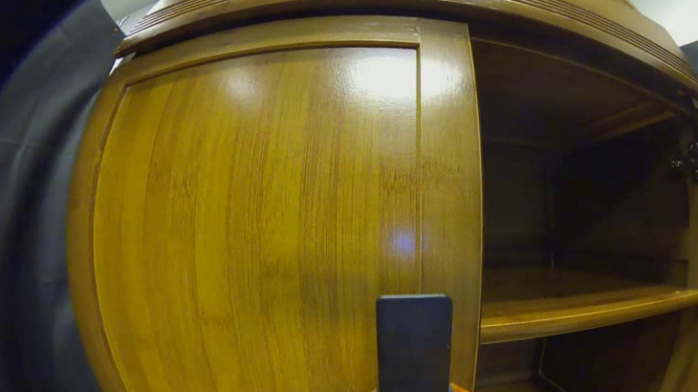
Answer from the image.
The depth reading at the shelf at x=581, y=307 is 159mm.
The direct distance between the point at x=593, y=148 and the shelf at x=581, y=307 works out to 329mm.
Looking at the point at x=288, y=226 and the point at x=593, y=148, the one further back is the point at x=593, y=148.
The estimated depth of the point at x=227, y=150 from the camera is 162mm.
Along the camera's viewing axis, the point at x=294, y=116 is 163mm out.
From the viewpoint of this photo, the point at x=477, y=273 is 146mm away.
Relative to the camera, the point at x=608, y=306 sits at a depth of 149mm.
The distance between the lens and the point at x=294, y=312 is 149mm.
